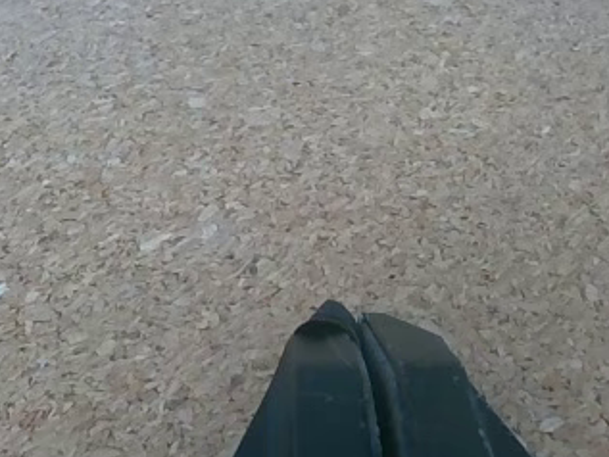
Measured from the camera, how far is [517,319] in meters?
0.11

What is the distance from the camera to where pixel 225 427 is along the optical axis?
97mm

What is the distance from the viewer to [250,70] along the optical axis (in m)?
0.15

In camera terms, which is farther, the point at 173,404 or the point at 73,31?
the point at 73,31

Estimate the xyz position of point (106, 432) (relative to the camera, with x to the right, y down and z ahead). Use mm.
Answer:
(-26, 27, 96)

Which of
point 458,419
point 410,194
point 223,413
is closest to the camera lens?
point 458,419

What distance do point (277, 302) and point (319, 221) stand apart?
18 millimetres

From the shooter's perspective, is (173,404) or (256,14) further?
(256,14)

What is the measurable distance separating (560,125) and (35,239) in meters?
0.09

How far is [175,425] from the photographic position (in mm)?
97

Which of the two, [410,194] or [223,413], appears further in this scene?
[410,194]

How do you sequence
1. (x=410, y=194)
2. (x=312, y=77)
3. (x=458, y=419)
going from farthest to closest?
1. (x=312, y=77)
2. (x=410, y=194)
3. (x=458, y=419)

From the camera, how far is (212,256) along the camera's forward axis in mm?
118

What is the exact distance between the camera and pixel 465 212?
124mm

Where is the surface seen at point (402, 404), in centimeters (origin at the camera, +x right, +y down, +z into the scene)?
(1.0, 1.8, 7.5)

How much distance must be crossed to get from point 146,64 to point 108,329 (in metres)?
0.07

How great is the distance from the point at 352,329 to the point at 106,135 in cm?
6.6

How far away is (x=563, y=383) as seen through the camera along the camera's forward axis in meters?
0.10

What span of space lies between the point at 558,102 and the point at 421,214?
1.62 inches

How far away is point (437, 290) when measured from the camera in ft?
0.37

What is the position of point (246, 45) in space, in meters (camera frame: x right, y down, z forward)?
(-0.012, -0.037, 0.157)

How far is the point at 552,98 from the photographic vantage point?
0.14m

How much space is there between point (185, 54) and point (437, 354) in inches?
3.64
